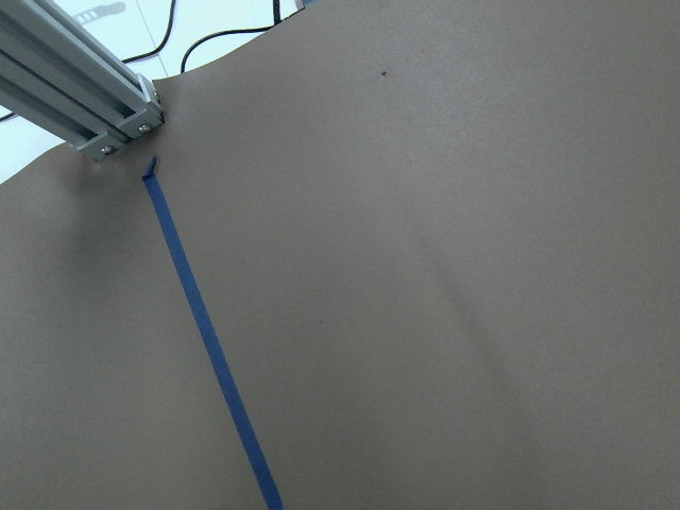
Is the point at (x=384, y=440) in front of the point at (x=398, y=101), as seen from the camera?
Yes.
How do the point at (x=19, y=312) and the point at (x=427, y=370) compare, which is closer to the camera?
The point at (x=427, y=370).
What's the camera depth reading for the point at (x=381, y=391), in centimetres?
28.8 centimeters.
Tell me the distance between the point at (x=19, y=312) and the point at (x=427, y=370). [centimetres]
28.3 centimeters.
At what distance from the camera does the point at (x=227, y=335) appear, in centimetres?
31.3 centimeters.
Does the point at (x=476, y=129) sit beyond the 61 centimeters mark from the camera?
No.
